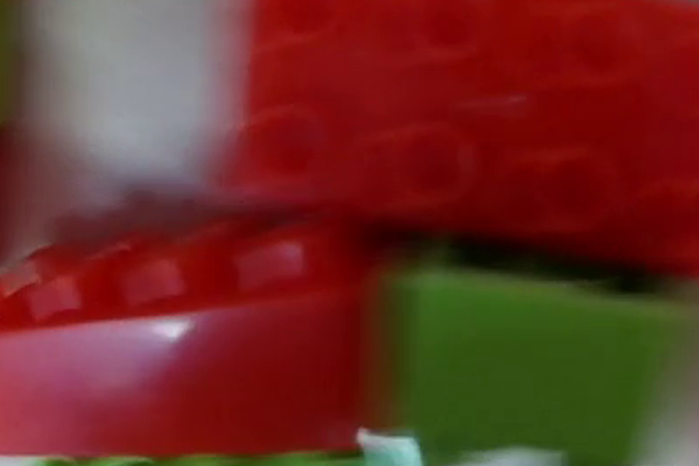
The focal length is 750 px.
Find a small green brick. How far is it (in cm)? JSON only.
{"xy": [512, 357], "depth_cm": 7.6}
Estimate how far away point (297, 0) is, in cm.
7.8
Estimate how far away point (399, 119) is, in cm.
8.0
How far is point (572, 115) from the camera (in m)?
0.076
